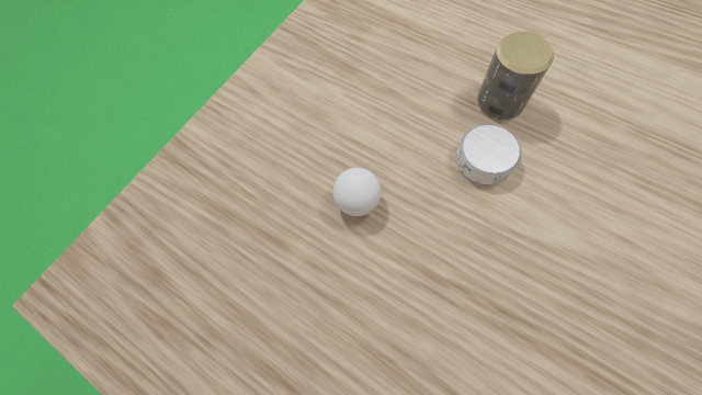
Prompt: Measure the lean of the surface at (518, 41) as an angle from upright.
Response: 90 degrees

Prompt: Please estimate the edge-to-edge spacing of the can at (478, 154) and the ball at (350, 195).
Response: 12 cm

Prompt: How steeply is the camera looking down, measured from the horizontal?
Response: 67 degrees

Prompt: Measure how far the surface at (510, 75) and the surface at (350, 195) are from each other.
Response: 27 cm

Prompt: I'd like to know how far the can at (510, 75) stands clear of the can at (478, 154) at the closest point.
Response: 3 cm

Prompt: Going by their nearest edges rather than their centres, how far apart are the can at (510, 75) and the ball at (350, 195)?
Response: 21 cm

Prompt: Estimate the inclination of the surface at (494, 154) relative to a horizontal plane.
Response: 0 degrees

